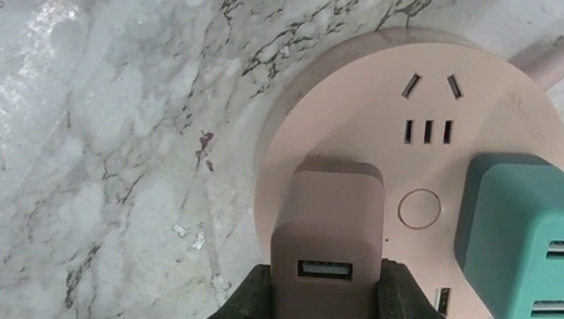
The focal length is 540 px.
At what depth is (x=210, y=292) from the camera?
8.48 inches

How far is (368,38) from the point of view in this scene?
17.7 cm

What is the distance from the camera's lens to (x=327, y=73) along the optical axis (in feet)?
0.537

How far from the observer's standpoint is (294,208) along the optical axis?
128 millimetres

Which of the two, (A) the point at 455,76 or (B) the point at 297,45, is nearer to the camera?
(A) the point at 455,76

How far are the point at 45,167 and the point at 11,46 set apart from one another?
40 millimetres

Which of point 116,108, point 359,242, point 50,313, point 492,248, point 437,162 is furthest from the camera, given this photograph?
point 50,313

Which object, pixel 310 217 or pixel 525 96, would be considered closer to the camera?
pixel 310 217

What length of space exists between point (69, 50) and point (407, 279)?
13.0cm

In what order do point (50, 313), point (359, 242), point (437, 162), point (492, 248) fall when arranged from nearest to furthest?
point (359, 242) < point (492, 248) < point (437, 162) < point (50, 313)

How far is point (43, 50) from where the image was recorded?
0.185 meters

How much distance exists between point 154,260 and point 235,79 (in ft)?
0.249

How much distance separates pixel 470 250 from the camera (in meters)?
0.160

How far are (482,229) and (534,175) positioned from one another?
0.071 feet

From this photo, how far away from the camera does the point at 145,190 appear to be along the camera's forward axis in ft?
0.659

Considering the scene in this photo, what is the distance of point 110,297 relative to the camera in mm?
215

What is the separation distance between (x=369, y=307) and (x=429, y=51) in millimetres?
77

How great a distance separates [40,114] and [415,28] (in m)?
0.127

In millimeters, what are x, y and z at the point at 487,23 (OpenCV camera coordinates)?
(71, -47, 183)

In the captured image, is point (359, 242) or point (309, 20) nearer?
point (359, 242)

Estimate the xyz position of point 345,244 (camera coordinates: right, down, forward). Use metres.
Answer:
(0.014, 0.019, 0.119)

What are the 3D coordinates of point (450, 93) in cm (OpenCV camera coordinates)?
(5.1, -2.0, 16.0)

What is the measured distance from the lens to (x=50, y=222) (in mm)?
204
